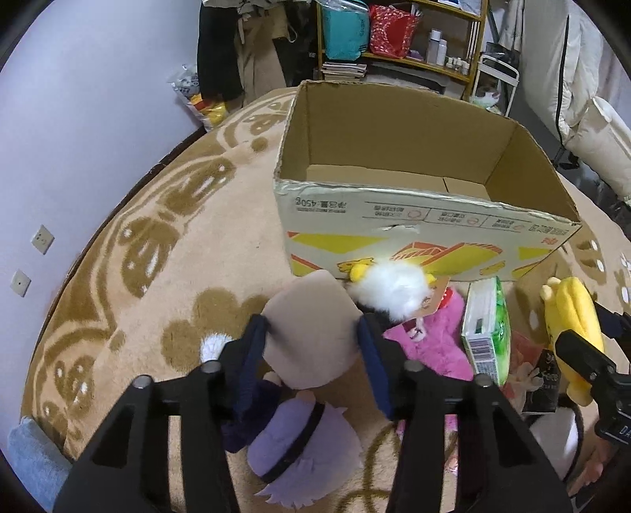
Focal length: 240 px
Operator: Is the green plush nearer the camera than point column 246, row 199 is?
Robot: green plush not visible
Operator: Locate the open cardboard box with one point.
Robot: column 414, row 236
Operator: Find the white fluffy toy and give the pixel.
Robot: column 390, row 290
